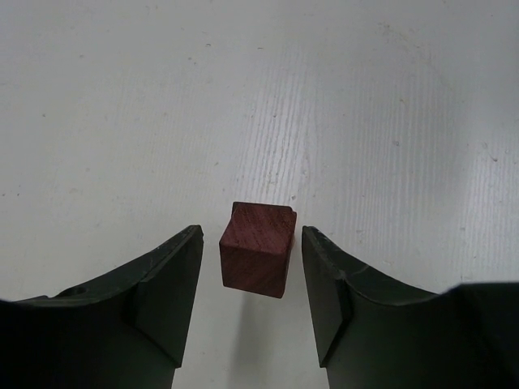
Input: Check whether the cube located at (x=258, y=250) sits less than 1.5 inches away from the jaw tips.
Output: Yes
